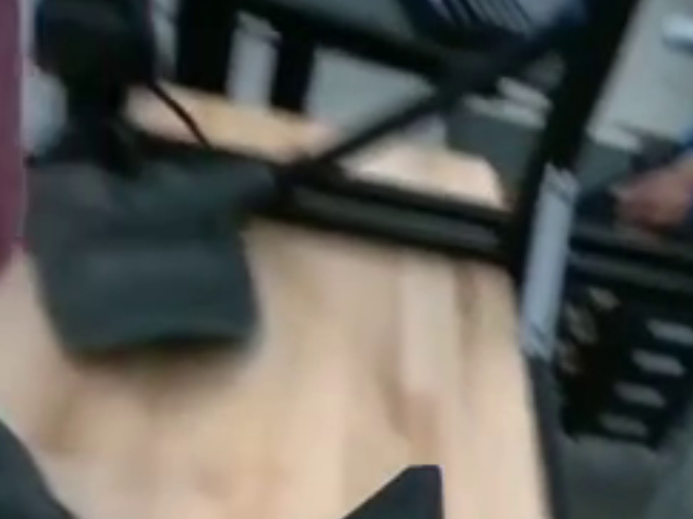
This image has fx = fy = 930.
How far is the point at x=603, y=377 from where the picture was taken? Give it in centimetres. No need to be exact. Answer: The camera is 86 centimetres from the point at x=603, y=377.
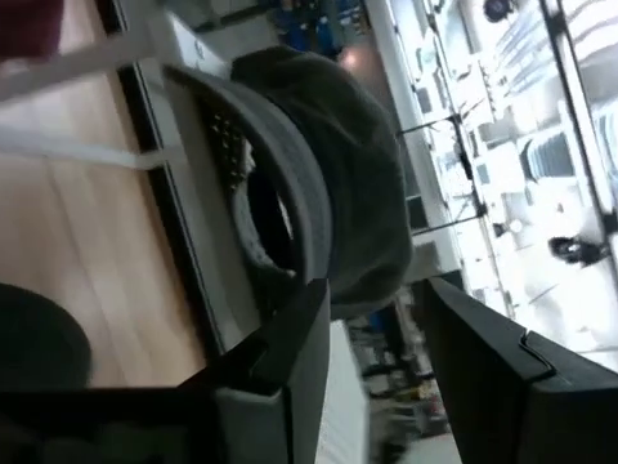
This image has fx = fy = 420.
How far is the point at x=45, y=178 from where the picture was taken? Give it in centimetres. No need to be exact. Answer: The camera is 32 centimetres from the point at x=45, y=178.
